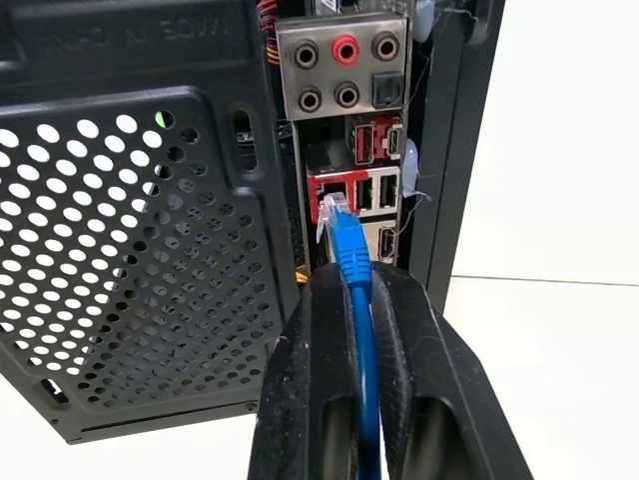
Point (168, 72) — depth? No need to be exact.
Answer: 11 centimetres.
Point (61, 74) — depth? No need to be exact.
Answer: 10 centimetres.
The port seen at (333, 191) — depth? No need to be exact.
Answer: 14 centimetres.
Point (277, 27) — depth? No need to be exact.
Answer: 11 centimetres.
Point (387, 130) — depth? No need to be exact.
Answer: 13 centimetres.
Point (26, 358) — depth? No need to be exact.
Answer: 16 centimetres.
